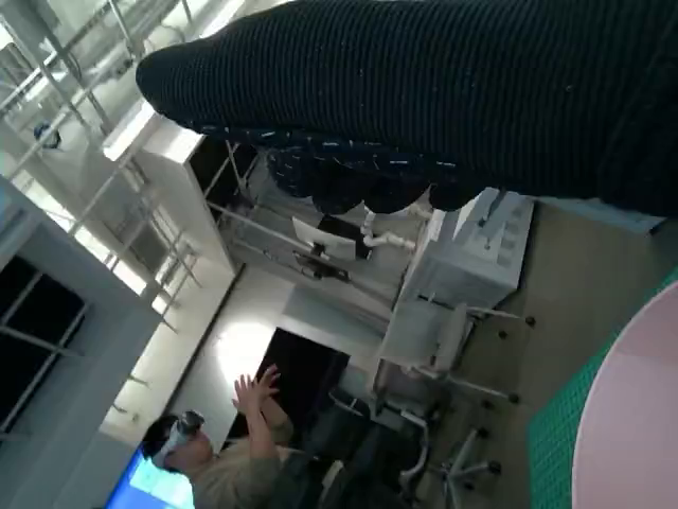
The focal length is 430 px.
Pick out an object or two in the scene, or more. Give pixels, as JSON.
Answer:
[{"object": "person", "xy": [212, 467]}]

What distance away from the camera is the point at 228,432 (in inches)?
142.88
